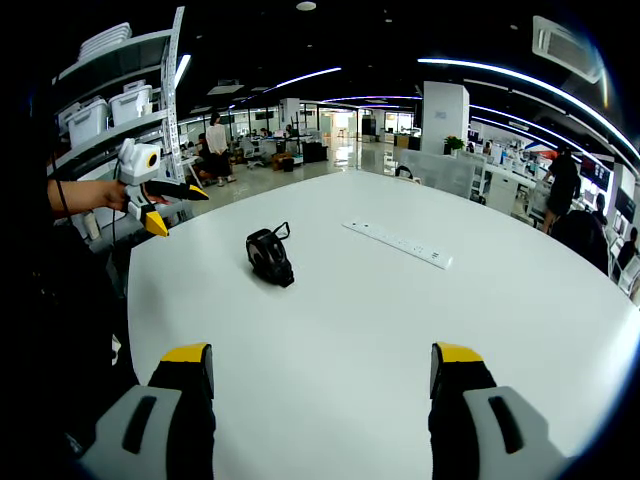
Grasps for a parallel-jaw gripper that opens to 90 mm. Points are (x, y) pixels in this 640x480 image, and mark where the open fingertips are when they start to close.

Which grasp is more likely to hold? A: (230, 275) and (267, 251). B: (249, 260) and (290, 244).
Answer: B

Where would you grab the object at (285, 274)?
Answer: [[247, 255], [286, 244]]

